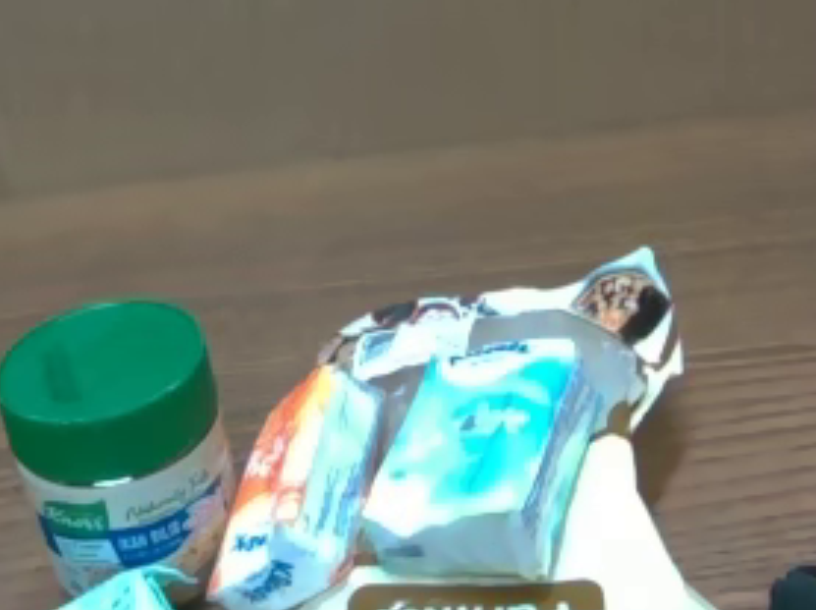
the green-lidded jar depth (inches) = 11
